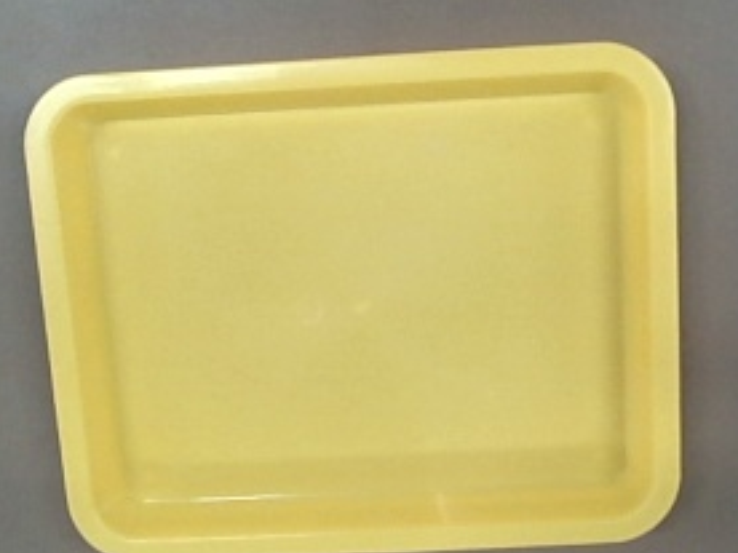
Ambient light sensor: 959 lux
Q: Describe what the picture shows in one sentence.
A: An empty yellow tray with rounded corners and a raised rim sits on a plain grey surface.
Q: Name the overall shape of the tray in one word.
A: Rectangular
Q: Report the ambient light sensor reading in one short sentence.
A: The ambient light sensor reads 959 lux.
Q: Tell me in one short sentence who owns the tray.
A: I can't tell who owns the tray from a photo.
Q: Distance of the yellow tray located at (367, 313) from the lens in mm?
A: approx. 572 millimetres
